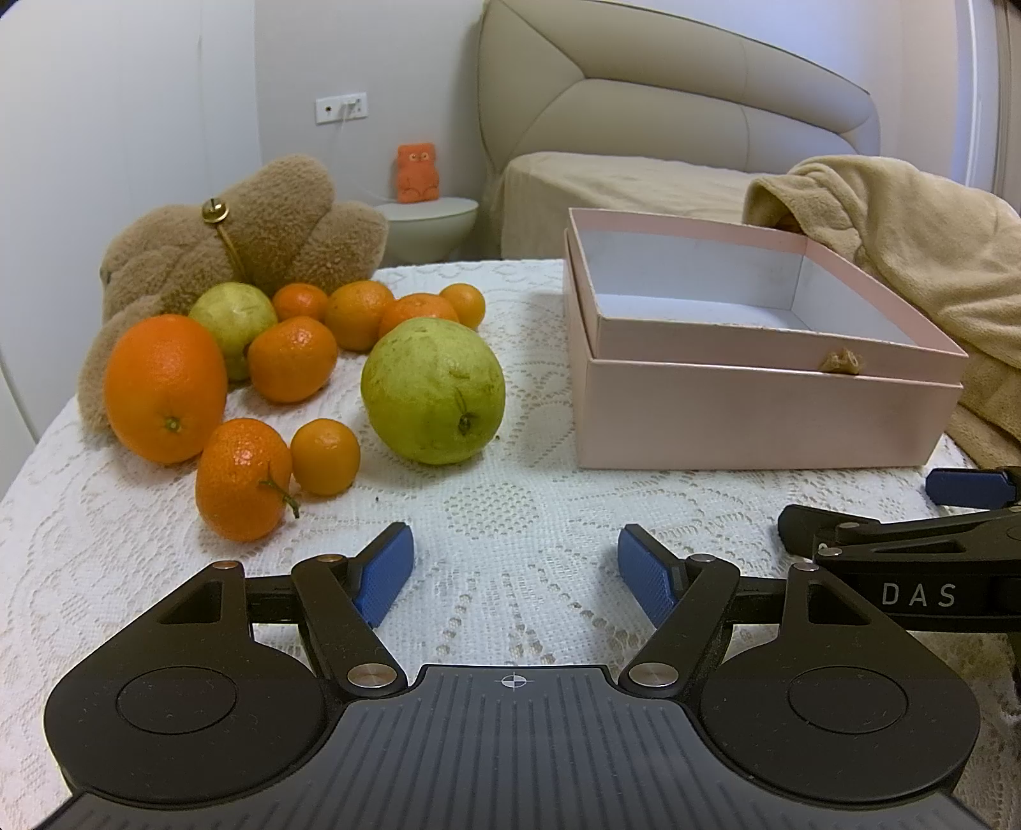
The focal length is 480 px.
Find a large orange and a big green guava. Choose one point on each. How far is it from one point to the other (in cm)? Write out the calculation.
Large orange: pixel (164, 386), depth ≈ 16.6 cm
Big green guava: pixel (434, 389), depth ≈ 16.8 cm
Difference in the image plane ≈ 12.3 cm
Depth difference = 16.8 - 16.6 = 0.2 cm
Distance = √(difference in the image plane² + depth difference²) = √(12.3² + 0.2²) = 12.3 cm
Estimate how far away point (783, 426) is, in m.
0.178
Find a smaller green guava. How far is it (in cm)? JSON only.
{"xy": [233, 315], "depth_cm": 22.9}
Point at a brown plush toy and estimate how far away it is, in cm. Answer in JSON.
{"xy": [268, 223], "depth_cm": 26.4}
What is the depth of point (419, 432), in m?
0.174
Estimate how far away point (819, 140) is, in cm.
135.1
